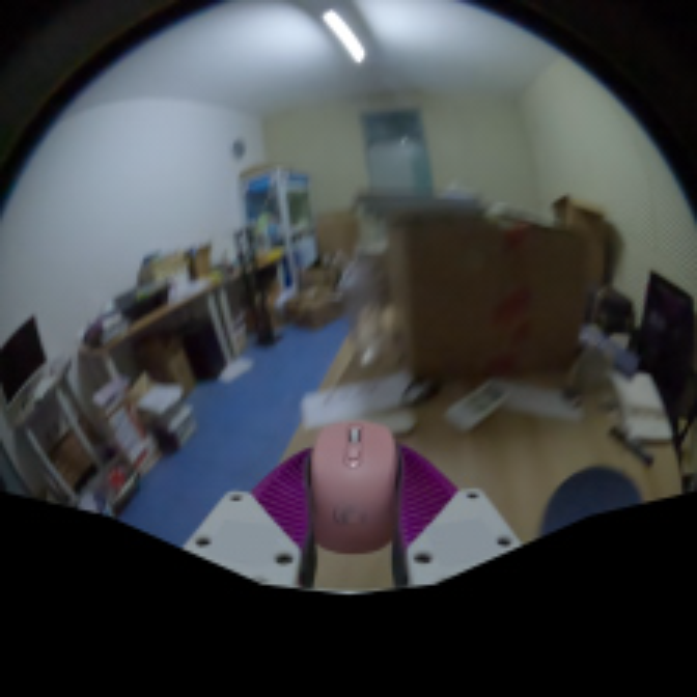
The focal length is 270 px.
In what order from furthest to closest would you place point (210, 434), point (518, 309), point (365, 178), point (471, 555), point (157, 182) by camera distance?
point (365, 178)
point (157, 182)
point (210, 434)
point (518, 309)
point (471, 555)

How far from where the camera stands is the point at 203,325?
1995 millimetres

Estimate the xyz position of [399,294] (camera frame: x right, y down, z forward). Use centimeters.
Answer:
(10.7, -11.3, 55.9)

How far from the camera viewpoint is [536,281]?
0.402 meters

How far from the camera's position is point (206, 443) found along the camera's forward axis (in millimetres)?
1406

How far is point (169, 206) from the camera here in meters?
1.946

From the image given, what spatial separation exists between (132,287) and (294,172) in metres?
2.571

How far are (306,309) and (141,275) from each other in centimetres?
169.5

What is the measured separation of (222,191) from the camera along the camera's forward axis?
265.3 cm

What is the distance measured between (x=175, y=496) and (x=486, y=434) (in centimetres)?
143.3

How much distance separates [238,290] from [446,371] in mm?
2705

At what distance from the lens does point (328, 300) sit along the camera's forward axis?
289.3 cm

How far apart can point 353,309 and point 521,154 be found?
393.8 centimetres

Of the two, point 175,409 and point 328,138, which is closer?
point 175,409

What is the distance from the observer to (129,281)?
1.658m

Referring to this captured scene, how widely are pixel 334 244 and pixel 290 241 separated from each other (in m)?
0.551

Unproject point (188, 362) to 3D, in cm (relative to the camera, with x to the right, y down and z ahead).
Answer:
(-135.9, 12.4, 201.6)

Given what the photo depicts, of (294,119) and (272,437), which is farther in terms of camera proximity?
(294,119)

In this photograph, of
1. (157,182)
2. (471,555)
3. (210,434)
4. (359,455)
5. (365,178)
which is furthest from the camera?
(365,178)

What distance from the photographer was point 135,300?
55.50 inches

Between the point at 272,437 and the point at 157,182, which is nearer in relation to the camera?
the point at 272,437

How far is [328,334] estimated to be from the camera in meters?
2.657

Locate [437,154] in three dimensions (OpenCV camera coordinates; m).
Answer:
(1.182, -2.598, 2.811)
